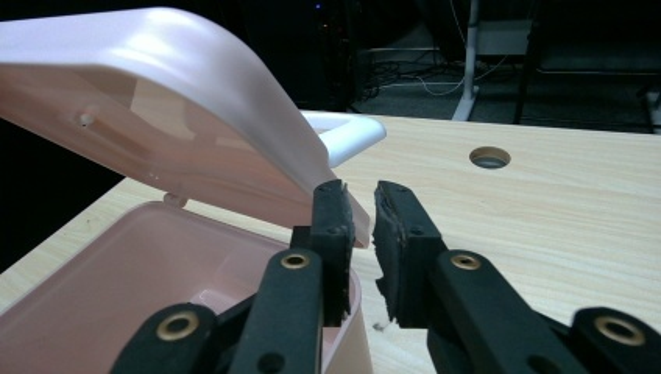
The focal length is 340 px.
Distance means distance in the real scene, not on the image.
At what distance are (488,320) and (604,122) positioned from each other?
179.4 centimetres

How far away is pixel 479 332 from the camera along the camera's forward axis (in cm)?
4.9

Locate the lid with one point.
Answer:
(170, 100)

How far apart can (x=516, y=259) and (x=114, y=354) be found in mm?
375

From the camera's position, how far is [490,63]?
1.797 metres

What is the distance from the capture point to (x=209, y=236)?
269 millimetres

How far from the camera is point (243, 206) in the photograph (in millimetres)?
232

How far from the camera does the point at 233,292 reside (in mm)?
333

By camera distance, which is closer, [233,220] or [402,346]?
[402,346]

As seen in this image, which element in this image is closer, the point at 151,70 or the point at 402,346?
the point at 151,70

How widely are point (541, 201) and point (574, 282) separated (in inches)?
4.04

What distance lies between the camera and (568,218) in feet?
1.143

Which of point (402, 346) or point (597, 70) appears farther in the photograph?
point (597, 70)

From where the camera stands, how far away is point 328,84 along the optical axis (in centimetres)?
173.2

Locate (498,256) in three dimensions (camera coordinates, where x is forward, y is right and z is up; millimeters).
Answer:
(330, 164, -68)

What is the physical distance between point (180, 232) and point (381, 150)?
304 mm

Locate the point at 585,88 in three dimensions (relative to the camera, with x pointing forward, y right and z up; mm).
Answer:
(1629, 1238, 478)

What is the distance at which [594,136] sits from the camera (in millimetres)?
437
